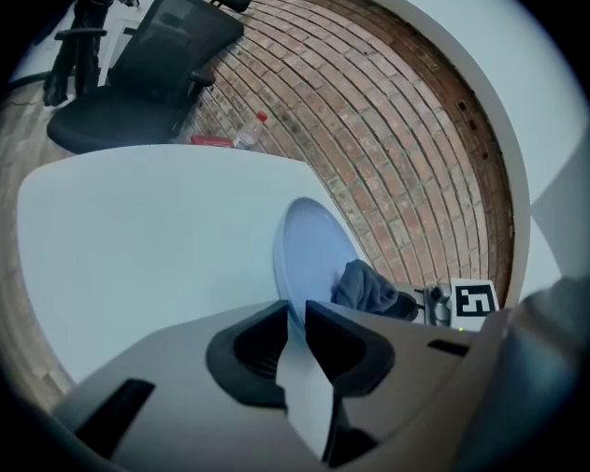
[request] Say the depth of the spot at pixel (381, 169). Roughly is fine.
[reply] 40 centimetres
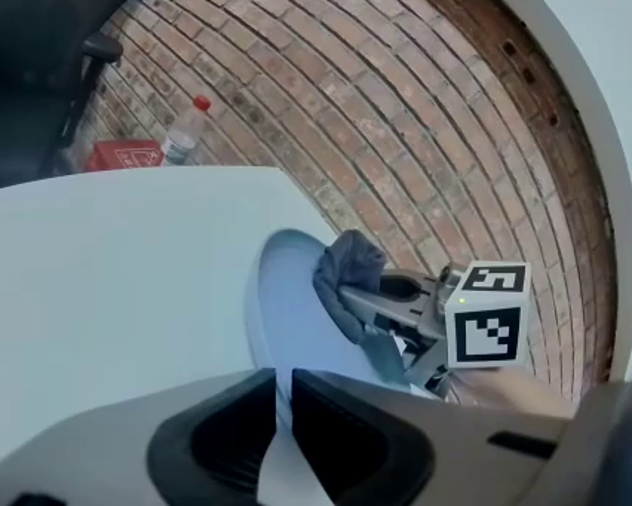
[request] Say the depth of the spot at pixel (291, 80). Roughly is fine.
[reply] 44 centimetres
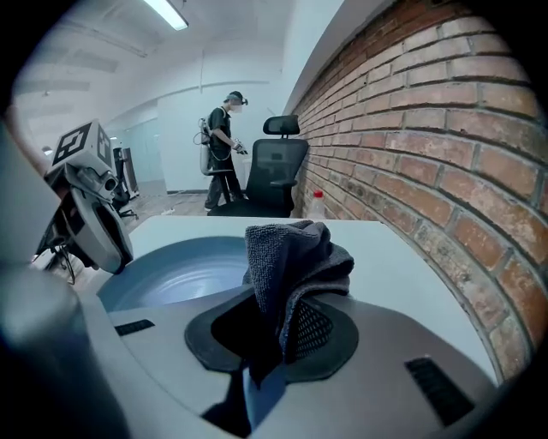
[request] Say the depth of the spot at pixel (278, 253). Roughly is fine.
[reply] 8 centimetres
